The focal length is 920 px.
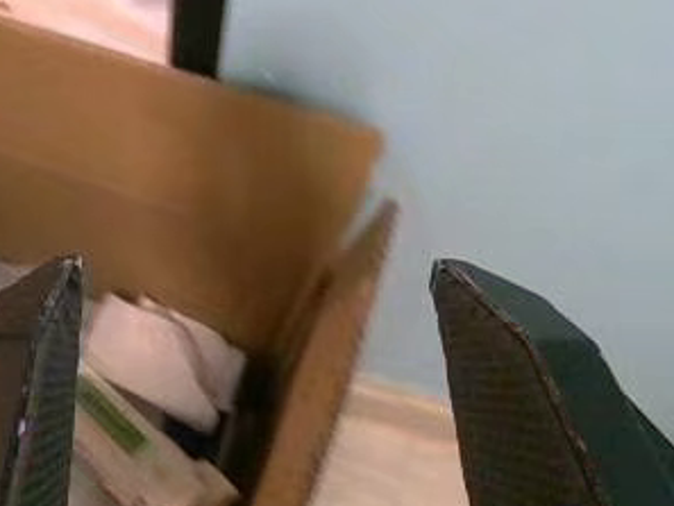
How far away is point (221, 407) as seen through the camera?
2.045ft

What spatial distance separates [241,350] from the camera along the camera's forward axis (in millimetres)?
648

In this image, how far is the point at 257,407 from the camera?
2.068 feet

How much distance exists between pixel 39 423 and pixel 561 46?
32.3cm

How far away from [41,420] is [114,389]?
53.8 centimetres

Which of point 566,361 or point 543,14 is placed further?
point 543,14

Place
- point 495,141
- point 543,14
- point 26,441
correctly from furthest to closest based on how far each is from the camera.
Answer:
point 495,141
point 543,14
point 26,441

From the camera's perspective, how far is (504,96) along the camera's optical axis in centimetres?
40.0

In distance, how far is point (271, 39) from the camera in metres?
0.393

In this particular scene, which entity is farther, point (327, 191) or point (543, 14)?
point (327, 191)

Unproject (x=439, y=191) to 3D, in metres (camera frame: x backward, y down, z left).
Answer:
(-0.474, -0.031, -0.050)

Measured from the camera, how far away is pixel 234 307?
590mm

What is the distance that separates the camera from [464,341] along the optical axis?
108mm

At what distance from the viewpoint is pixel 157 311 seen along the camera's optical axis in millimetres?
621

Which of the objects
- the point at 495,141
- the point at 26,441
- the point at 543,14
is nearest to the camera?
the point at 26,441

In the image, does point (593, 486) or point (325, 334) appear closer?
point (593, 486)

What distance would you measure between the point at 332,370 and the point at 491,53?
14.4 centimetres

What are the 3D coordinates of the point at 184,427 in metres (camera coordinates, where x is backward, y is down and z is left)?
(-0.608, 0.114, 0.100)

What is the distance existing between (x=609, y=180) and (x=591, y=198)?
1.8cm

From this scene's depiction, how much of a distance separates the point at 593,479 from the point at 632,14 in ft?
0.979

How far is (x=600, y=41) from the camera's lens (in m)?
0.362

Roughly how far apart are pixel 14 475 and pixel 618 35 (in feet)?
1.074

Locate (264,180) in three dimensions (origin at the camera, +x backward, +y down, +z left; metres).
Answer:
(-0.448, -0.035, 0.036)
